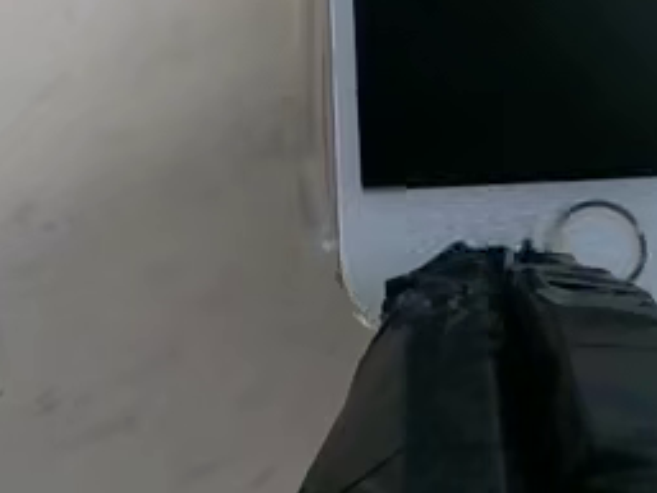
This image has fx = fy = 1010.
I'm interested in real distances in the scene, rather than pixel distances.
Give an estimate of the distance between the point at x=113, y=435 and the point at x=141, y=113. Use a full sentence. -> In the real scene, the point at x=113, y=435 and the point at x=141, y=113 are separated by 0.039 m, point to point.
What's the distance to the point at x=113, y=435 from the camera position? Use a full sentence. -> In this image, the depth of the point at x=113, y=435 is roughly 0.118 m.
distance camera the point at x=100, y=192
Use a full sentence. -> The point at x=100, y=192 has a depth from the camera of 0.124 m.
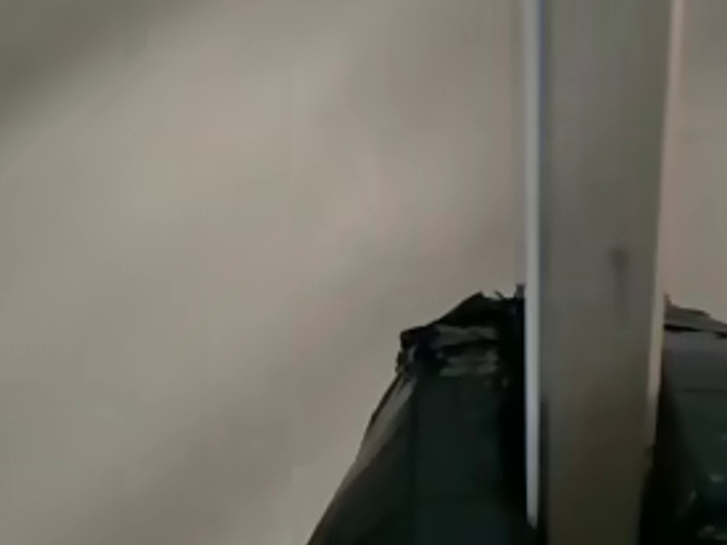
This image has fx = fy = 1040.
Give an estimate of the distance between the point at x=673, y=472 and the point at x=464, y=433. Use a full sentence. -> In the real scene, the point at x=673, y=472 and the point at x=464, y=433 are separated by 0.013 m, point to point.
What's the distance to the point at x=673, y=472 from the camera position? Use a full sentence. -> In this image, the depth of the point at x=673, y=472 is roughly 0.064 m.
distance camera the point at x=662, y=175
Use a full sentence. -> The point at x=662, y=175 has a depth from the camera of 0.059 m.
